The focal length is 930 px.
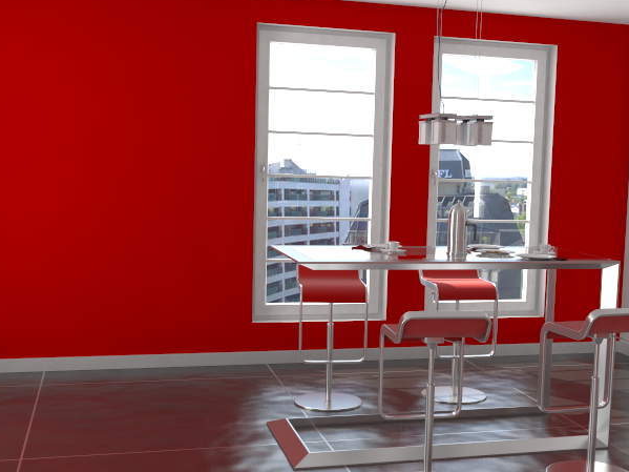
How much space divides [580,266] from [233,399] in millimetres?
2277

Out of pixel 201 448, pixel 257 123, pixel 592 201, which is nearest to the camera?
pixel 201 448

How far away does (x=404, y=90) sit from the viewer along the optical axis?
6804mm

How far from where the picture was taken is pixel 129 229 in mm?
6474

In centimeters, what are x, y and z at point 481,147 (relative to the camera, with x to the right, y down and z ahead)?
(128, -68, 710)

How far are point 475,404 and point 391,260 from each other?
161cm

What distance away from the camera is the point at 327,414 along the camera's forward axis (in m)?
5.42

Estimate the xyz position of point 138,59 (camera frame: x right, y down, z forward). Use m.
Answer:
(-1.17, -1.18, 6.39)

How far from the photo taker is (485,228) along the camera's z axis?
7.17 m

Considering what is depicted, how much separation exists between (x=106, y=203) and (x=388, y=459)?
289cm

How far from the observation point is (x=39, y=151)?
6.31m

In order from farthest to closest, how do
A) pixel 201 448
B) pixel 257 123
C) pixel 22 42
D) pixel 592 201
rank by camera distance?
pixel 592 201, pixel 257 123, pixel 22 42, pixel 201 448

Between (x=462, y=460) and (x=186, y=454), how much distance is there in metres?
1.38

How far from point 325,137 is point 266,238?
0.85 m

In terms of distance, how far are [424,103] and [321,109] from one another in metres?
0.76

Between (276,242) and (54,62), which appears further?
(276,242)

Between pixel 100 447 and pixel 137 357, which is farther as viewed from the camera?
pixel 137 357

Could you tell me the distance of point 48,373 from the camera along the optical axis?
6.35 m

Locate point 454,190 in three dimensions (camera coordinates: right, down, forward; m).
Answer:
(1.07, -0.35, 7.08)

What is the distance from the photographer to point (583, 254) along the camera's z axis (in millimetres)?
5028

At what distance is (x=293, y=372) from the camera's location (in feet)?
21.2

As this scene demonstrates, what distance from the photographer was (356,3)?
668cm
